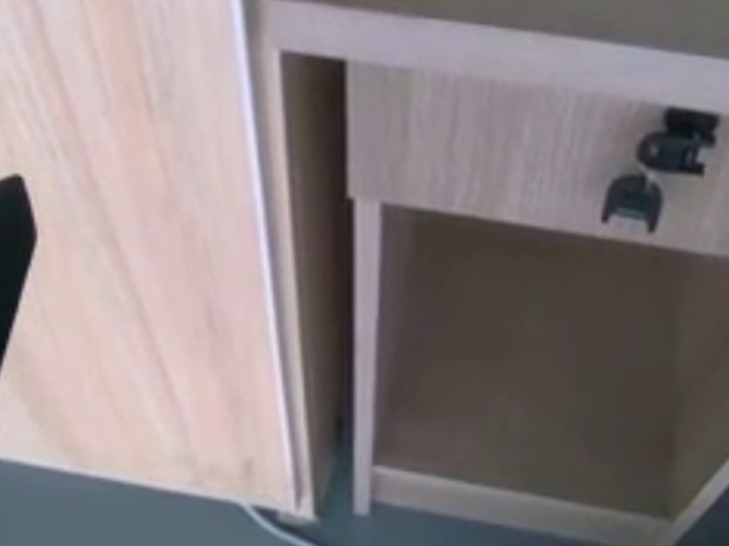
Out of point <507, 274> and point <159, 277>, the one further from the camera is point <507, 274>.
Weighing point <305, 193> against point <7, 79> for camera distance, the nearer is point <7, 79>.
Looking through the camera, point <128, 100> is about 478 mm away.
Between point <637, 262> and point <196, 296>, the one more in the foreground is point <196, 296>.
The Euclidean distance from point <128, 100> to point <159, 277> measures 172 mm.
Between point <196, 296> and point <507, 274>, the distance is 457 mm.
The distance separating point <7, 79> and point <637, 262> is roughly 721 mm.
